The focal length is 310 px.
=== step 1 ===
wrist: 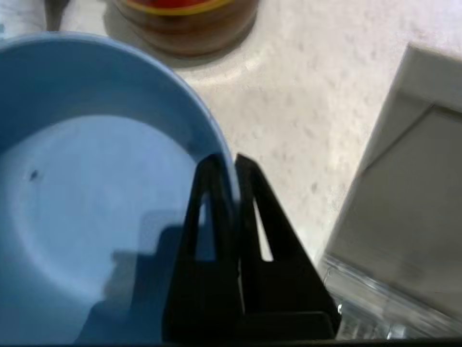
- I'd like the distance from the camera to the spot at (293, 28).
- ~20 cm
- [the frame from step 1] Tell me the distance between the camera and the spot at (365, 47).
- ~19 cm
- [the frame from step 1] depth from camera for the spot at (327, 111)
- ~18 cm
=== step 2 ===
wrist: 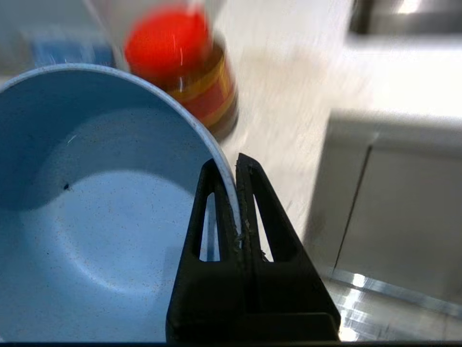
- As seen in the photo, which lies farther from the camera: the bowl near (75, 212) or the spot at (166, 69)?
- the spot at (166, 69)
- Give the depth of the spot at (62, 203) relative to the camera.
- ~17 cm
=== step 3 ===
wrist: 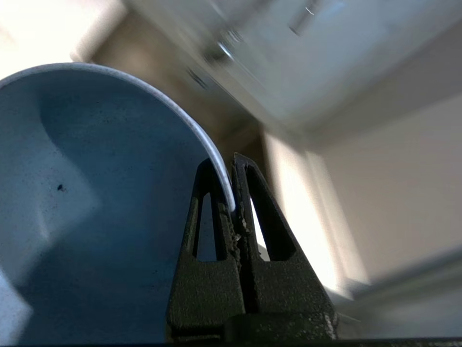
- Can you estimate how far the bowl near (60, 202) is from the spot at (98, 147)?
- ~4 cm
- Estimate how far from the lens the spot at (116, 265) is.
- ~16 cm
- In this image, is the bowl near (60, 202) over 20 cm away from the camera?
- no
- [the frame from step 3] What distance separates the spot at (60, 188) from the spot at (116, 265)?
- ~5 cm
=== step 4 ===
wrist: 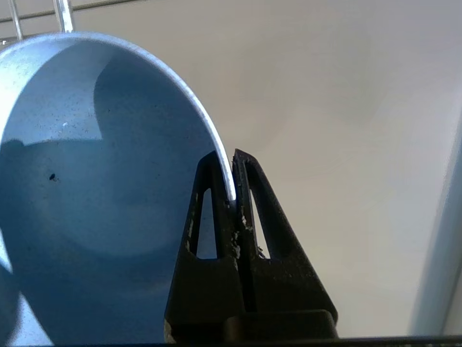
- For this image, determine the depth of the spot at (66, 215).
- ~17 cm
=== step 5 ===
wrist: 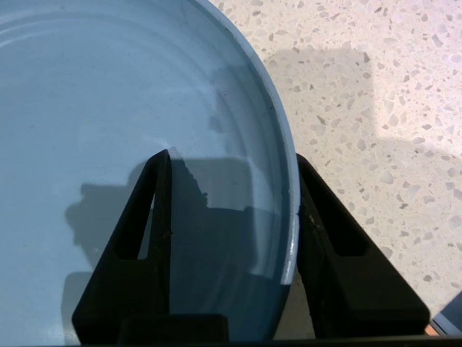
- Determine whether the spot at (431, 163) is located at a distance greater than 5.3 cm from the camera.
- yes
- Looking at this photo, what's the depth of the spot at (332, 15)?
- ~14 cm
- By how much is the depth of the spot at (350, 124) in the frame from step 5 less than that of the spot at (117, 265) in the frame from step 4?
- 4 cm
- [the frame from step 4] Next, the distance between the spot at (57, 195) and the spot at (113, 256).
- ~5 cm
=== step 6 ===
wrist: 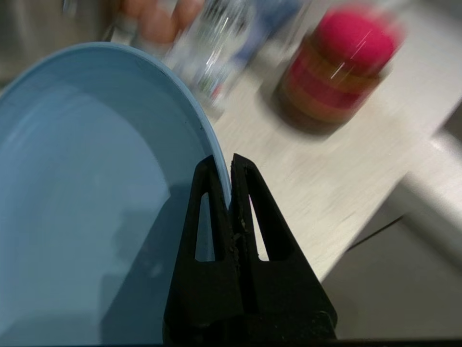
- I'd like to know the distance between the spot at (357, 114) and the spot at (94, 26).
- ~29 cm
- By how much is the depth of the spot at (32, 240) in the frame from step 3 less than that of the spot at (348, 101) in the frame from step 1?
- 3 cm
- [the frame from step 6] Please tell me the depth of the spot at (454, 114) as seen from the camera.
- ~39 cm
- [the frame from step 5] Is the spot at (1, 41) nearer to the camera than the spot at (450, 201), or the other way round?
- the spot at (450, 201)
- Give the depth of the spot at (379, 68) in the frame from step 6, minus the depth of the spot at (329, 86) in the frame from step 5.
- 15 cm
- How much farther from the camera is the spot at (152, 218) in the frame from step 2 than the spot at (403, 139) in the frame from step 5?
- 4 cm
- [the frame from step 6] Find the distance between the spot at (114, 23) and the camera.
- ~34 cm
